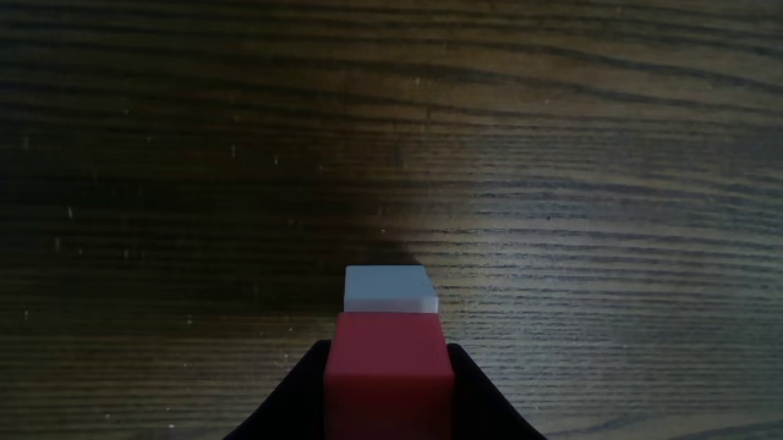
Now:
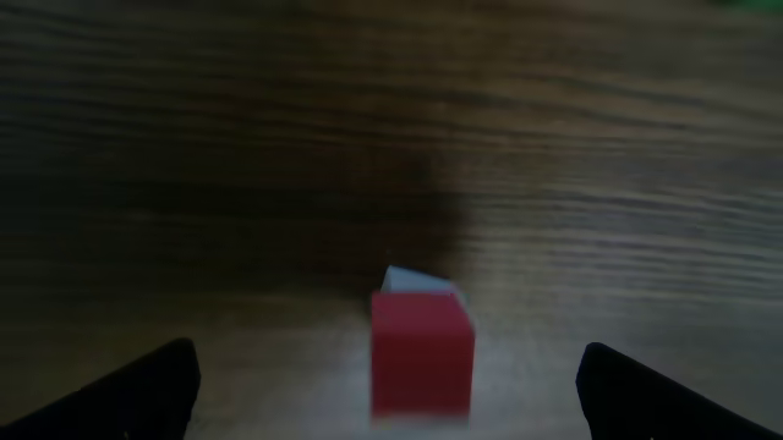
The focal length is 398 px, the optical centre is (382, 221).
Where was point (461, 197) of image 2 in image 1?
[441, 185]
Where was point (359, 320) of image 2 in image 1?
[329, 324]
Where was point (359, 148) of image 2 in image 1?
[323, 132]
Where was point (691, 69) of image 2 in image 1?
[695, 37]
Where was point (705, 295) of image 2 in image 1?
[704, 286]
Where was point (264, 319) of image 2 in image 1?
[224, 326]
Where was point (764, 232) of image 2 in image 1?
[768, 218]
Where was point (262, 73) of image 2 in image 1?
[207, 46]
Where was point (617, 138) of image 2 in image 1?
[612, 117]
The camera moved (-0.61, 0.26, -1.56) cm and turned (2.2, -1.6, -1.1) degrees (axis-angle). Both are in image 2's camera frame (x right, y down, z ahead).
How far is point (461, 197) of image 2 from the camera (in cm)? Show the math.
Same point in image 1: (441, 185)
Lens distortion: small
Corrected for the turn = (441, 185) rotated by (-2.2, 1.6, 1.1) degrees = (453, 201)
Parallax in x = 453 − 461 = -8 px, too small to triangulate
Depth ≈ 14.4 cm
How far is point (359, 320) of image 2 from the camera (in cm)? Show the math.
Same point in image 1: (329, 324)
Lens distortion: small
Corrected for the turn = (329, 324) rotated by (-2.2, 1.6, 1.1) degrees = (338, 339)
Parallax in x = 338 − 359 = -21 px
Pixels from centre = 338 − 382 = -44 px
Depth = (focal length × move right − pixels from centre × move ahead) ÷ parallax = (398 × (-0.61) − (-44) × (-1.56)) ÷ (-21) = (-242.78 − 68.64) ÷ (-21) = -311.42 ÷ (-21) = 14.8 cm
